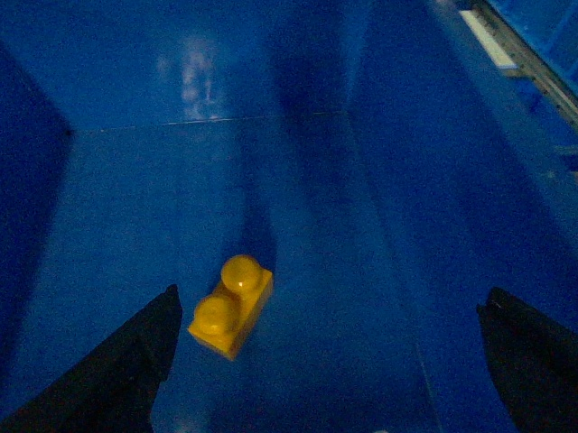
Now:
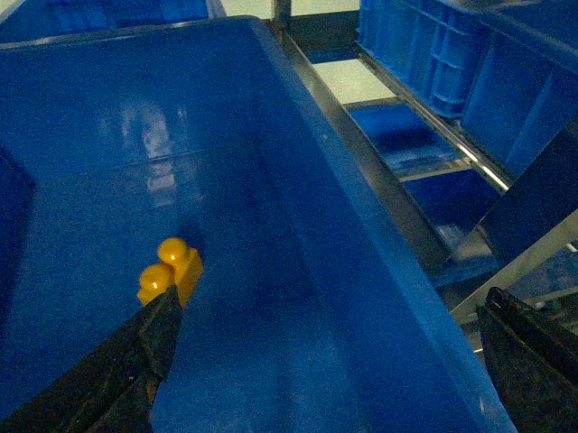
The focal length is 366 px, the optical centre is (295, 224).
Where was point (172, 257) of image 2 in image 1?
[240, 283]
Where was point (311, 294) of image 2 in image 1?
[414, 354]
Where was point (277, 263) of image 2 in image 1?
[371, 299]
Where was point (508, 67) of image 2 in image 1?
out of view
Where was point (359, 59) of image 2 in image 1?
[473, 12]
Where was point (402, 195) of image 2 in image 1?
hidden
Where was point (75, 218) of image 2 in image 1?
[116, 187]
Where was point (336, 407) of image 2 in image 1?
out of view
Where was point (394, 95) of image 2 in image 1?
[515, 65]
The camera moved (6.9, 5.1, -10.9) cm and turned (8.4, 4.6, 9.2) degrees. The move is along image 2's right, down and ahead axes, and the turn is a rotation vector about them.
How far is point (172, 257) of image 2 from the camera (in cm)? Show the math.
In image 1: (240, 283)
Lens distortion: small
Without the rotation = (240, 283) rotated by (-8.4, -4.6, -9.2) degrees = (222, 352)
Shift in y = 352 − 257 = 95 px
Pixels from centre = 352 − 224 = 128 px
Depth = (focal length × move down − pixels from centre × move ahead) / shift = (366 × 5.1 − 128 × (-10.9)) / 95 = (1866.6 − (-1395.2)) / 95 = 3261.8 / 95 = 34.3 cm
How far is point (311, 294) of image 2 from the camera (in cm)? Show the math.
In image 1: (414, 354)
Lens distortion: small
Without the rotation = (414, 354) rotated by (-8.4, -4.6, -9.2) degrees = (413, 394)
Shift in x = 413 − 311 = 102 px
Pixels from centre = 413 − 295 = 118 px
Depth = (focal length × move right − pixels from centre × move ahead) / shift = (366 × 6.9 − 118 × (-10.9)) / 102 = (2525.4 − (-1286.2)) / 102 = 3811.6 / 102 = 37.4 cm
